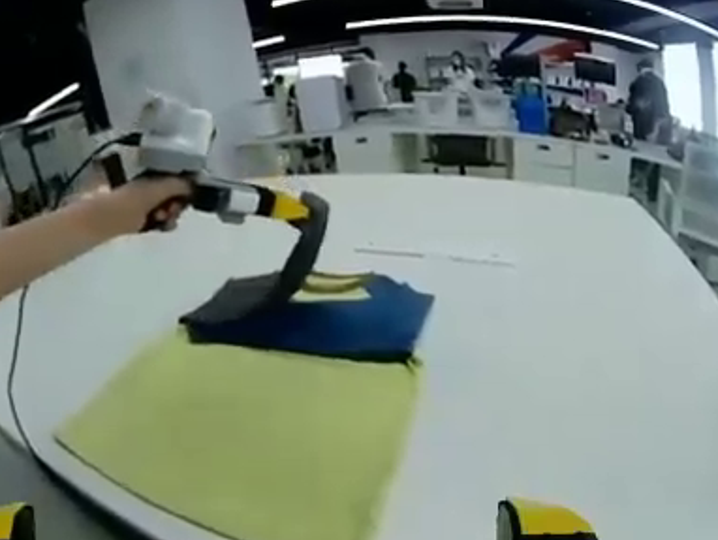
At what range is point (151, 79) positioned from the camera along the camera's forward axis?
2616 mm

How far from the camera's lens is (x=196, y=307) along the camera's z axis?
58.0cm

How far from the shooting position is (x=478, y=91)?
2.283m

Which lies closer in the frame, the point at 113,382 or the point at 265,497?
the point at 265,497

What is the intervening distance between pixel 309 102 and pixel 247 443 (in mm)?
2571

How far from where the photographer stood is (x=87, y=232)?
29.5 cm

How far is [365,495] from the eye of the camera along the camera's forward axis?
279 millimetres

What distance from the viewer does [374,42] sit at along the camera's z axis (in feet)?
20.711

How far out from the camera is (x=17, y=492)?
0.861 ft

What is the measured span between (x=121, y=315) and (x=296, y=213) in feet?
1.289

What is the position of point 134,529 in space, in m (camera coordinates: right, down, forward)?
(-0.185, 0.222, 0.248)

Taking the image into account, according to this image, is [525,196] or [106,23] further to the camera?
[106,23]

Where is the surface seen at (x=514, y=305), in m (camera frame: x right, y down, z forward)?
(0.218, 0.041, 0.527)

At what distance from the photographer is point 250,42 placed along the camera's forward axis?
318.0 cm

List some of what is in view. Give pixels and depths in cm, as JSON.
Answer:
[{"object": "worktop", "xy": [576, 373], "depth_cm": 39.5}, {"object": "dark navy garment", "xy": [312, 317], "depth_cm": 52.2}, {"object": "white pillar", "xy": [177, 44], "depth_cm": 245.6}, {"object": "yellow-green template mat", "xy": [245, 439], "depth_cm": 33.7}]

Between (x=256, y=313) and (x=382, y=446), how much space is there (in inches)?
11.33

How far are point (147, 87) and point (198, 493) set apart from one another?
3.277 m

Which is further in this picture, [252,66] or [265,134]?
[252,66]
